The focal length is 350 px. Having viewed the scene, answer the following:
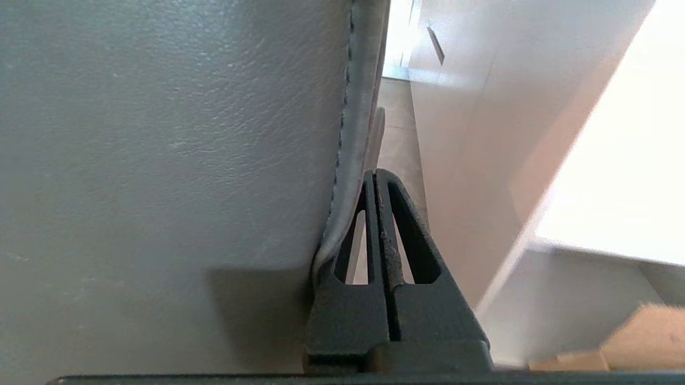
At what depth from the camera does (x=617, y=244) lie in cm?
39.1

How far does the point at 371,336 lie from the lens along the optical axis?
0.228 ft

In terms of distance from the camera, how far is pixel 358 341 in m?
0.07

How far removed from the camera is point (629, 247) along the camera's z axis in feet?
1.30
